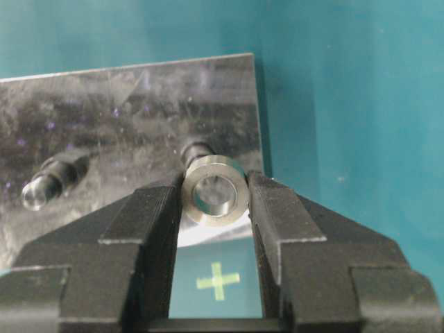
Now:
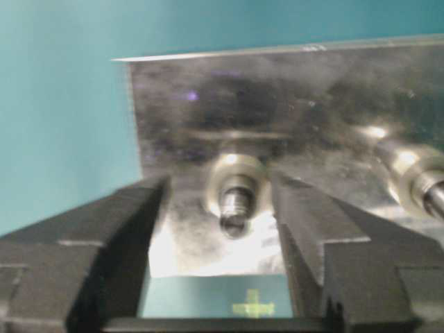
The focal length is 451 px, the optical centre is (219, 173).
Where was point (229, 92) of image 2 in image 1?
[48, 106]
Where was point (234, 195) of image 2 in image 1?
[41, 178]
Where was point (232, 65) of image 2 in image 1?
[47, 84]
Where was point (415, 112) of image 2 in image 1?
[195, 112]
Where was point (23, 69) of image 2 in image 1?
out of view
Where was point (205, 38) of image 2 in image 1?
[32, 66]
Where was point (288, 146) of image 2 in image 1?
[102, 146]
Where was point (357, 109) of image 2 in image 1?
[152, 113]
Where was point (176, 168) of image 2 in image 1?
[11, 172]
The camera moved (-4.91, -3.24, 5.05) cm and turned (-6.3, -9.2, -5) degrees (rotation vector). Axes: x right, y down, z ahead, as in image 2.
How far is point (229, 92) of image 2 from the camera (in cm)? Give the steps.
In image 1: (48, 106)
Lens distortion: small
With the camera's turn undone = (48, 106) rotated by (6.3, 9.2, 5) degrees = (132, 47)
Shift in x = 132 - 229 = -97 px
Pixels from centre = 132 - 219 = -87 px
Depth = (focal length * move right - pixels from centre * move ahead) / shift = (451 * (-4.91) - (-87) * 5.05) / (-97) = (-2214.41 - (-439.35)) / (-97) = -1775.06 / (-97) = 18.3 cm
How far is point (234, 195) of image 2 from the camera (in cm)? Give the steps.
In image 1: (41, 178)
Lens distortion: small
With the camera's turn undone = (41, 178) rotated by (6.3, 9.2, 5) degrees = (122, 117)
Shift in x = 122 - 234 = -112 px
Pixels from centre = 122 - 219 = -97 px
Depth = (focal length * move right - pixels from centre * move ahead) / shift = (451 * (-4.91) - (-97) * 5.05) / (-112) = (-2214.41 - (-489.85)) / (-112) = -1724.56 / (-112) = 15.4 cm
